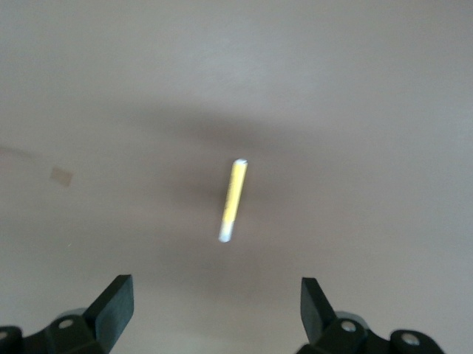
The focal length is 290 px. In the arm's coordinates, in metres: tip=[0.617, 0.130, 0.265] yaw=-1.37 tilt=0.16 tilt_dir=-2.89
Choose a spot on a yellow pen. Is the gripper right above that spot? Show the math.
Yellow pen: at (239, 169)
Spot straight below the gripper: (227, 168)
Gap right in the picture ≈ 0.016 m
Gap up in the picture ≈ 0.000 m
Picture right, in the arm's axes = (cos(yaw), sin(yaw)) = (cos(-1.37), sin(-1.37)) = (0.199, -0.980)
Picture up, in the arm's axes = (-sin(yaw), cos(yaw)) = (0.980, 0.199)
Move = gap right × picture right + gap up × picture up = 0.016 × (0.199, -0.980) + 0.000 × (0.980, 0.199) = (0.003, -0.016) m
Goal = tip + move = (0.617, 0.130) + (0.003, -0.016) = (0.620, 0.114) m
Distance to move = √(0.003² + (-0.016)²) = 0.016 m
Lined up (within 0.02 m)? 0.016 < 0.02, so yes
